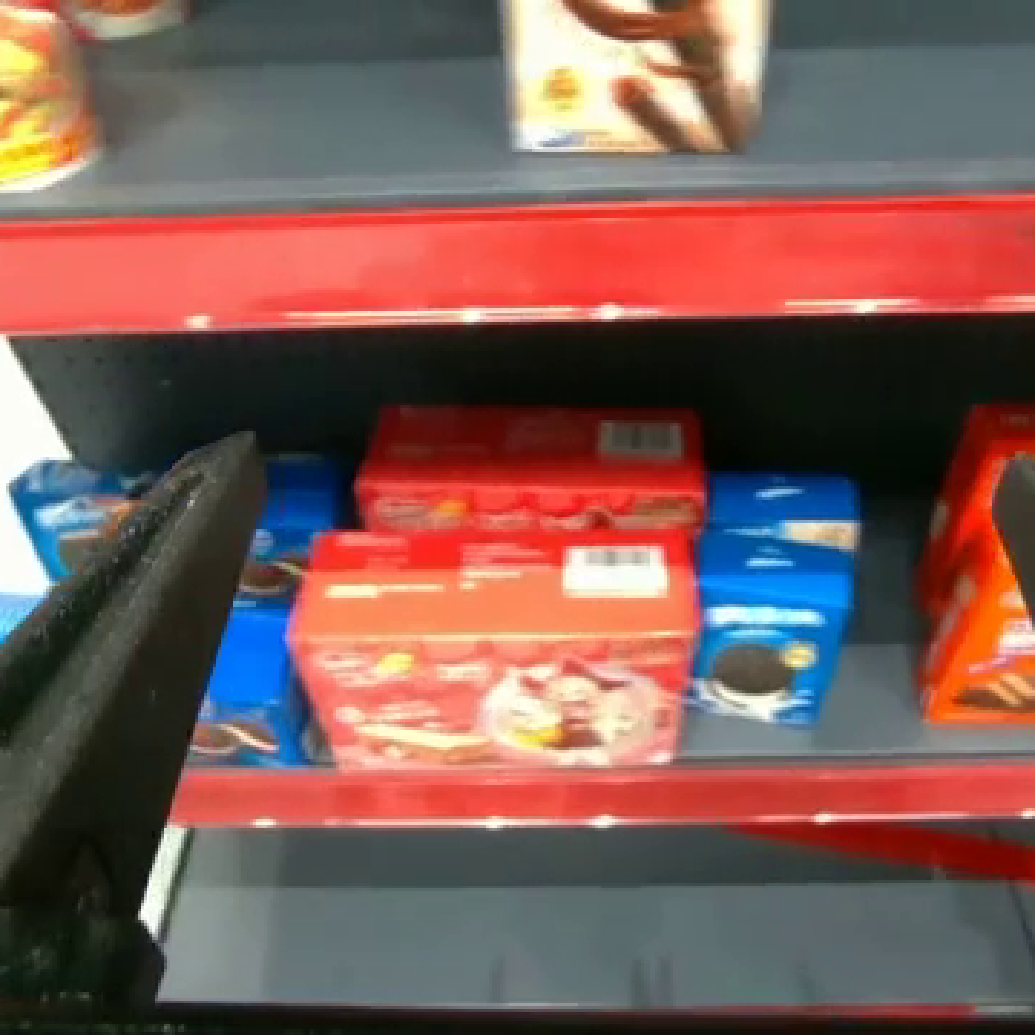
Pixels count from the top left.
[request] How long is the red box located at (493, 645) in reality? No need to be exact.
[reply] 0.22m
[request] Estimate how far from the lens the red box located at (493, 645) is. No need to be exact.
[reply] 0.53m
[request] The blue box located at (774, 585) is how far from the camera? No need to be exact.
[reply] 0.57m
